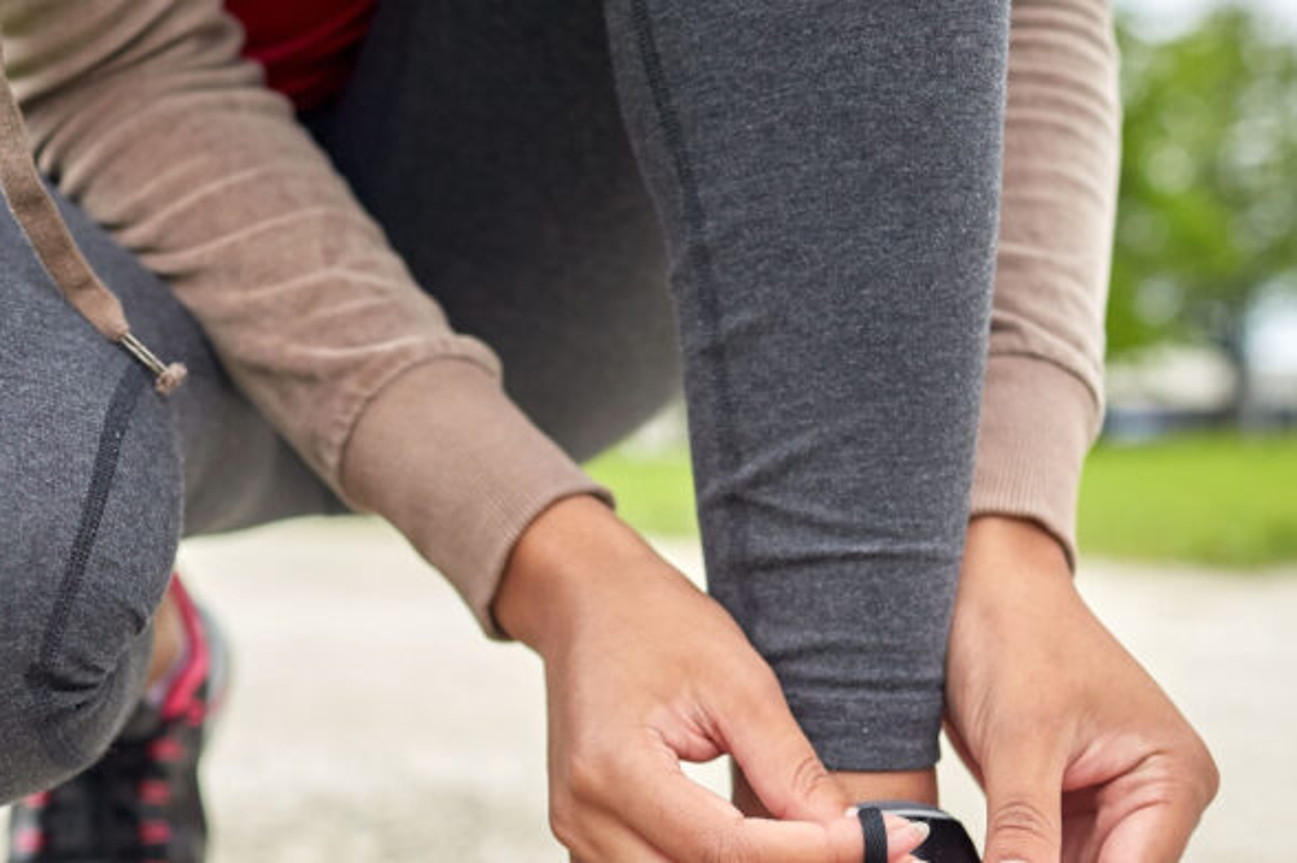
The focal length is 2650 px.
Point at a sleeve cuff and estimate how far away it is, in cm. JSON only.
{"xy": [456, 472], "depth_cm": 89.4}
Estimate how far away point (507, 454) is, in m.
0.892
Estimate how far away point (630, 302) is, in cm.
120.8
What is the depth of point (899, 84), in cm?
85.5
